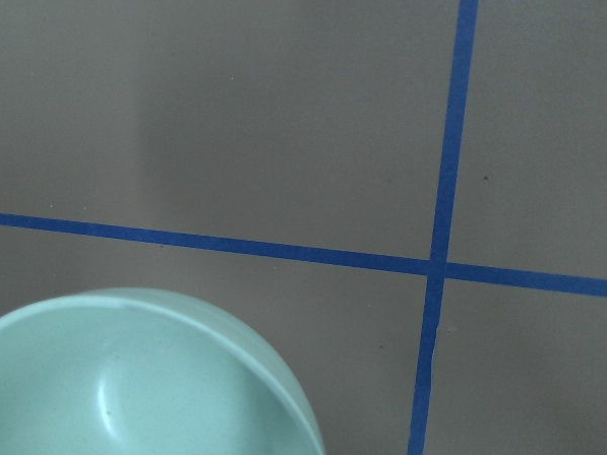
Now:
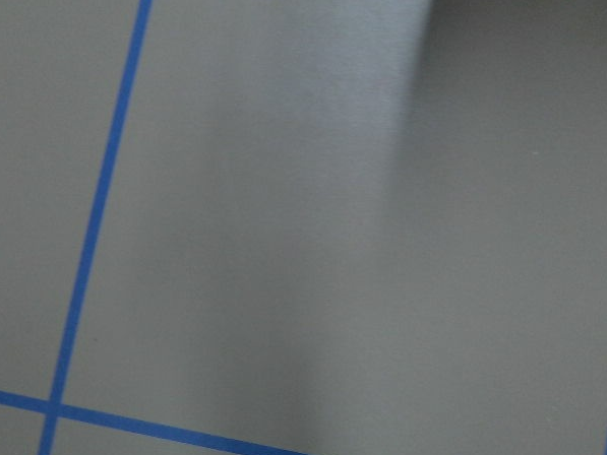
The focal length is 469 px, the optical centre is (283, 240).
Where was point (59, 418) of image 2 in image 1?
[441, 279]
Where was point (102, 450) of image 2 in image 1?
[503, 313]
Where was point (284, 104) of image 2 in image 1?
out of view
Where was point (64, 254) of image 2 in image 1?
[428, 73]
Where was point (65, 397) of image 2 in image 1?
[447, 253]
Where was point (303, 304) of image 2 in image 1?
out of view
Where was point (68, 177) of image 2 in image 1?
out of view
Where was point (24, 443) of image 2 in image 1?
[399, 310]
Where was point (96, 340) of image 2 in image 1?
[483, 179]
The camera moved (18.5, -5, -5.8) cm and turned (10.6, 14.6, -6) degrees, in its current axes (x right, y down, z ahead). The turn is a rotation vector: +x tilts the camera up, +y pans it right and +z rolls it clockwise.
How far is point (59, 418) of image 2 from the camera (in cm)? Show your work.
In image 1: (441, 279)
Lens distortion: small
Without the rotation = (441, 279) rotated by (-10.6, -14.6, 6) degrees = (310, 375)
Disparity in x = 310 − 59 = 251 px
Pixels from centre = 310 − 283 = 27 px
Depth = (focal length × move right − pixels from centre × move ahead) / disparity = (469 × 18.5 − 27 × (-5.8)) / 251 = (8676.5 − (-156.6)) / 251 = 8833.1 / 251 = 35.2 cm
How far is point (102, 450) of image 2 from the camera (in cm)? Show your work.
In image 1: (503, 313)
Lens distortion: small
Without the rotation = (503, 313) rotated by (-10.6, -14.6, 6) degrees = (364, 412)
Disparity in x = 364 − 102 = 262 px
Pixels from centre = 364 − 283 = 81 px
Depth = (focal length × move right − pixels from centre × move ahead) / disparity = (469 × 18.5 − 81 × (-5.8)) / 262 = (8676.5 − (-469.8)) / 262 = 9146.3 / 262 = 34.9 cm
